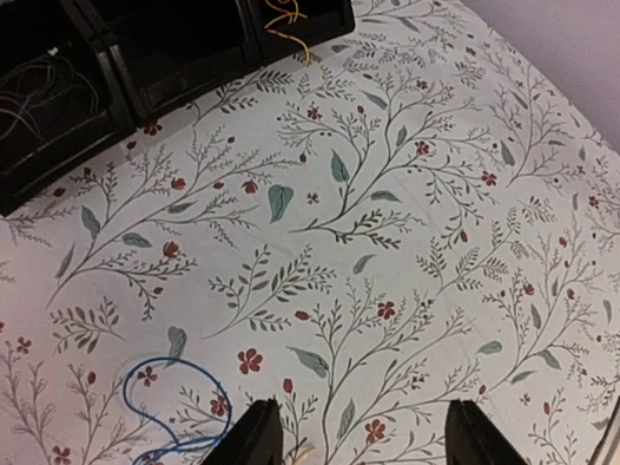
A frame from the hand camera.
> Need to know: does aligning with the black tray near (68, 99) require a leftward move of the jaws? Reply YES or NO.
YES.
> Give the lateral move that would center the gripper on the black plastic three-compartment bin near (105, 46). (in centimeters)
Around 17.9 cm to the left.
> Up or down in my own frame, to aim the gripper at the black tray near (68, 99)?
It's up.
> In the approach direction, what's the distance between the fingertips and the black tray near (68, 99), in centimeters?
The black tray near (68, 99): 22.6 cm.
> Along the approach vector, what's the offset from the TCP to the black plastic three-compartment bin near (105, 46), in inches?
The black plastic three-compartment bin near (105, 46): 7.4 in.
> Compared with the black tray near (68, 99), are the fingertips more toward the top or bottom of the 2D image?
The fingertips are nearer the bottom of the 2D image than the black tray near (68, 99).
